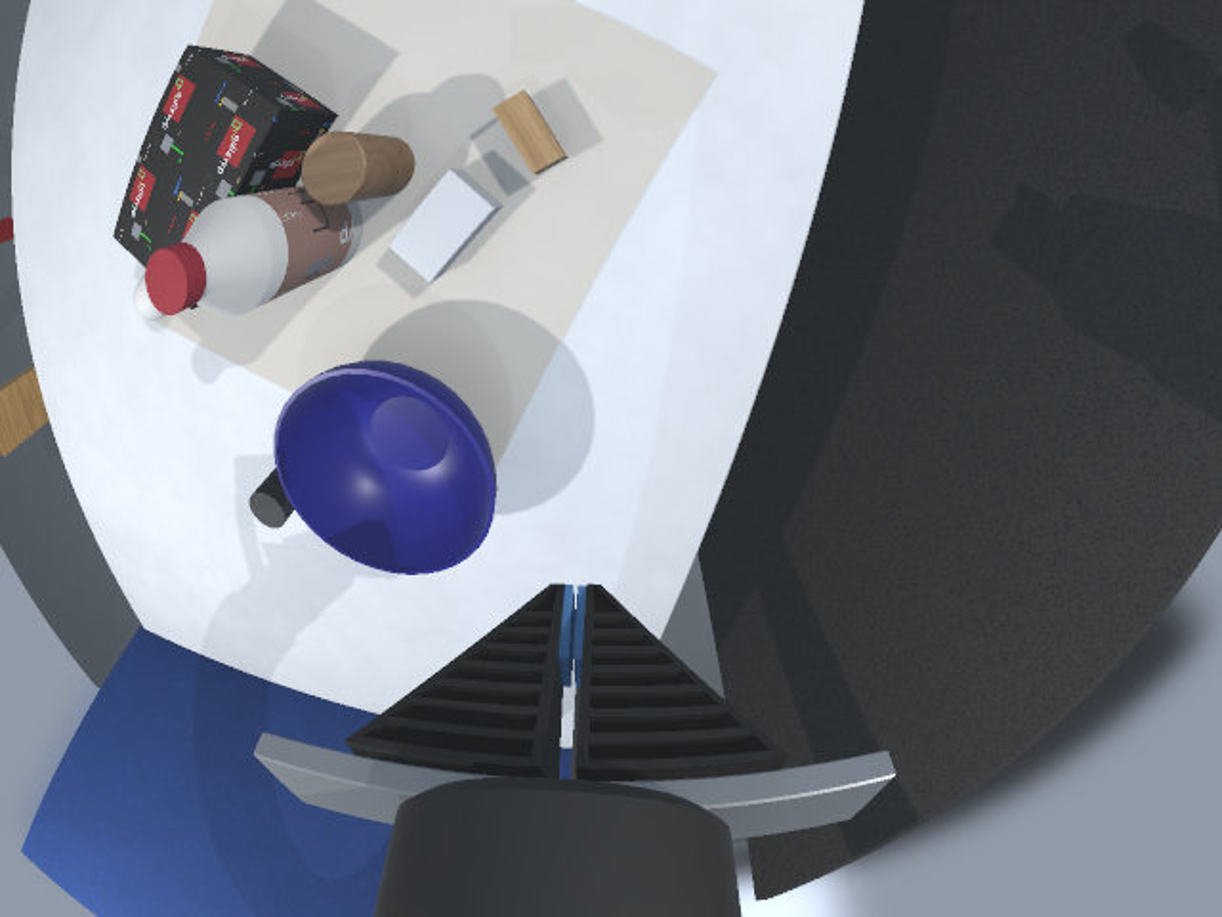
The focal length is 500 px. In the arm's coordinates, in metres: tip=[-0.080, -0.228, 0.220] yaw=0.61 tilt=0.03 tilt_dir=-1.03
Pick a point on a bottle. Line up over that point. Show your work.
Bottle: at (252, 251)
Going straight down, the gripper lands at: (596, 330)
Offset right in the image ≈ -0.155 m
Offset up in the image ≈ 0.084 m
Image right, in the arm's axes = (cos(yaw), sin(yaw)) = (cos(0.61), sin(0.61)) = (0.820, 0.573)
Image up, in the arm's axes = (-sin(yaw), cos(yaw)) = (-0.573, 0.820)
Move = offset right · image right + offset up · image up = -0.155 · (0.820, 0.573) + 0.084 · (-0.573, 0.820) = (-0.175, -0.020) m
New position = tip + move = (-0.080, -0.228) + (-0.175, -0.020) = (-0.255, -0.248) m
Distance to move = √((-0.175)² + (-0.020)²) = 0.176 m
Lined up before moving (within 0.02 m)? 0.176 ≥ 0.02, so no
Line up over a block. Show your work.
Block: at (443, 224)
Going straight down, the gripper lands at: (596, 330)
Offset right in the image ≈ -0.085 m
Offset up in the image ≈ 0.075 m
Image right, in the arm's axes = (cos(yaw), sin(yaw)) = (cos(0.61), sin(0.61)) = (0.820, 0.573)
Image up, in the arm's axes = (-sin(yaw), cos(yaw)) = (-0.573, 0.820)
Move = offset right · image right + offset up · image up = -0.085 · (0.820, 0.573) + 0.075 · (-0.573, 0.820) = (-0.113, 0.013) m
New position = tip + move = (-0.080, -0.228) + (-0.113, 0.013) = (-0.193, -0.215) m
Distance to move = √((-0.113)² + 0.013²) = 0.114 m
Lined up before moving (within 0.02 m)? 0.114 ≥ 0.02, so no
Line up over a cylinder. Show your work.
Cylinder: at (356, 167)
Going straight down, the gripper lands at: (596, 330)
Offset right in the image ≈ -0.115 m
Offset up in the image ≈ 0.113 m
Image right, in the arm's axes = (cos(yaw), sin(yaw)) = (cos(0.61), sin(0.61)) = (0.820, 0.573)
Image up, in the arm's axes = (-sin(yaw), cos(yaw)) = (-0.573, 0.820)
Move = offset right · image right + offset up · image up = -0.115 · (0.820, 0.573) + 0.113 · (-0.573, 0.820) = (-0.159, 0.027) m
New position = tip + move = (-0.080, -0.228) + (-0.159, 0.027) = (-0.239, -0.201) m
Distance to move = √((-0.159)² + 0.027²) = 0.161 m
Lined up before moving (within 0.02 m)? 0.161 ≥ 0.02, so no
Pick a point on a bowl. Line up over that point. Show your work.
Bowl: at (386, 467)
Going straight down, the gripper lands at: (596, 330)
Offset right in the image ≈ -0.163 m
Offset up in the image ≈ -0.099 m
Image right, in the arm's axes = (cos(yaw), sin(yaw)) = (cos(0.61), sin(0.61)) = (0.820, 0.573)
Image up, in the arm's axes = (-sin(yaw), cos(yaw)) = (-0.573, 0.820)
Move = offset right · image right + offset up · image up = -0.163 · (0.820, 0.573) + (-0.099) · (-0.573, 0.820) = (-0.077, -0.175) m
New position = tip + move = (-0.080, -0.228) + (-0.077, -0.175) = (-0.157, -0.403) m
Distance to move = √((-0.077)² + (-0.175)²) = 0.191 m
Lined up before moving (within 0.02 m)? 0.191 ≥ 0.02, so no
